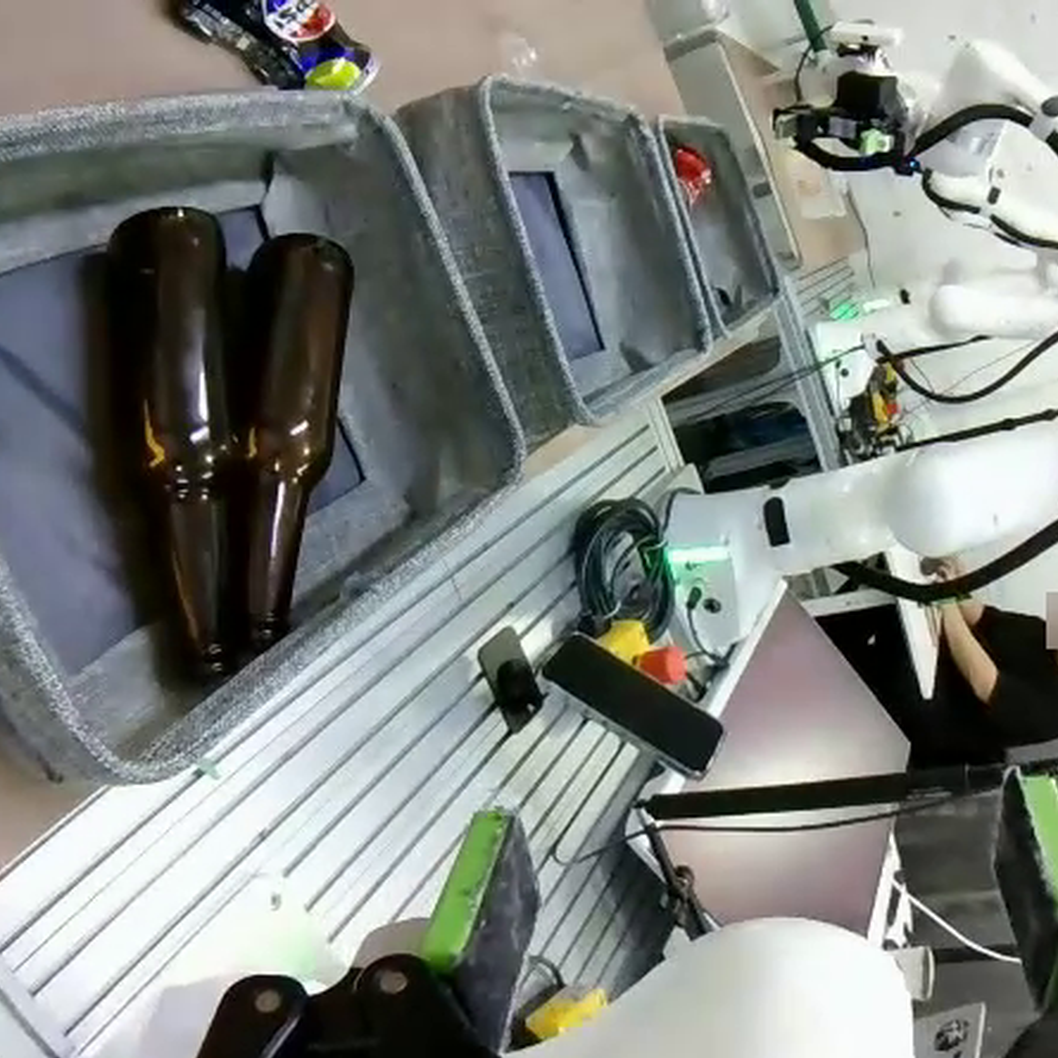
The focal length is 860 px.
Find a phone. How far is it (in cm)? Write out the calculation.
Position in the image: (624, 700)
Edge pixels: (552, 654), (713, 756)
Apparent size = sqrt((713 - 552)**2 + (756 - 654)**2) = 191 px
Physical size ~ 16.0 cm
Depth = focal length * physical size / apparent size = 860 * 16.0 / 191 = 72.0 cm
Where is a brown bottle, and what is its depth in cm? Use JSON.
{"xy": [162, 250], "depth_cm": 29.8}
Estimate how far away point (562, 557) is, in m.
0.886
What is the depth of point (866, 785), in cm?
64.5
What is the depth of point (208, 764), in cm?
48.9
